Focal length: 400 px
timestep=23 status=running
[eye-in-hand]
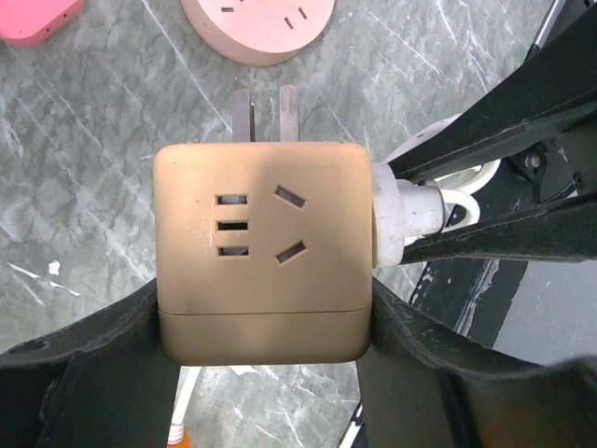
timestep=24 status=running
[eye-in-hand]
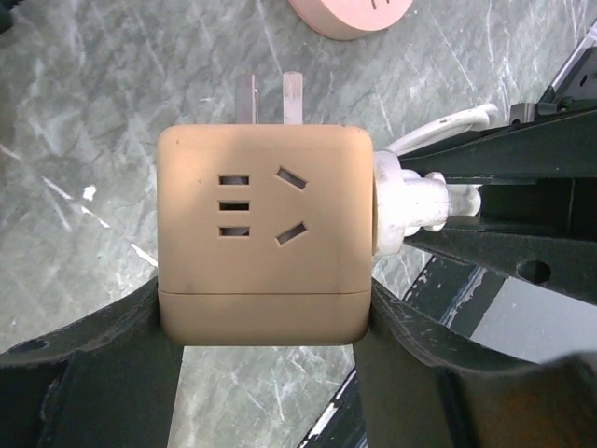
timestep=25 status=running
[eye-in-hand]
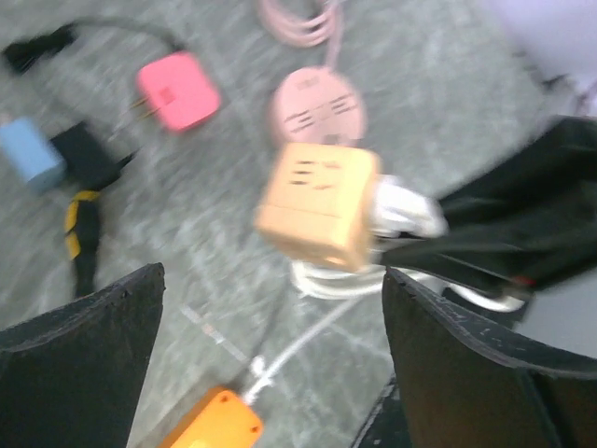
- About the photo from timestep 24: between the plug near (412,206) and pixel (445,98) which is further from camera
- Pixel (445,98).
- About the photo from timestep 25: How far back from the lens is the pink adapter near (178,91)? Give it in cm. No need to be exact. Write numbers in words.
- Thirty-six centimetres.
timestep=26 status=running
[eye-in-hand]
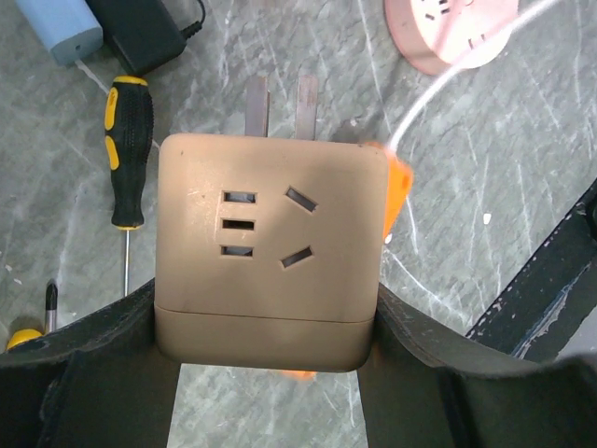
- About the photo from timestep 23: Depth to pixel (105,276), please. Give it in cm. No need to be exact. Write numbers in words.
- Twenty-five centimetres.
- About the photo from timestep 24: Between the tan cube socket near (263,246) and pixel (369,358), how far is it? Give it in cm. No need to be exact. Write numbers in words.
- Five centimetres.
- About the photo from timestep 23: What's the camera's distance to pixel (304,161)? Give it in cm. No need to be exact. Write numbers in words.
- Ten centimetres.
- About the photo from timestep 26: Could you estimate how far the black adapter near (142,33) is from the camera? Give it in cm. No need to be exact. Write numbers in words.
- Twenty-one centimetres.
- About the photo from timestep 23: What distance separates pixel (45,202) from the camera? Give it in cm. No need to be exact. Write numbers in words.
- Twenty-three centimetres.
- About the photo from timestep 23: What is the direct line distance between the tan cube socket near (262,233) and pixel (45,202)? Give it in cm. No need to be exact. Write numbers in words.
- Nineteen centimetres.
